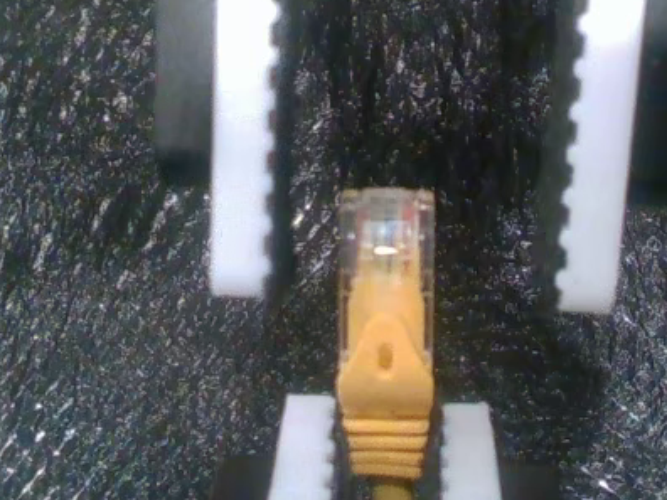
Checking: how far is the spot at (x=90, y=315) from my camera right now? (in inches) 16.7 inches.
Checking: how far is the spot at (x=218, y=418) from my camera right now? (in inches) 16.2 inches.
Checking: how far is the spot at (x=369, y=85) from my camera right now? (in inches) 16.1 inches.
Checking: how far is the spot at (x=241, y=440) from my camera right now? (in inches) 16.0 inches.
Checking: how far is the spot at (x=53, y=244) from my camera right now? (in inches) 16.8 inches.
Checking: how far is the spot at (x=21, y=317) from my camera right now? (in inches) 16.9 inches.
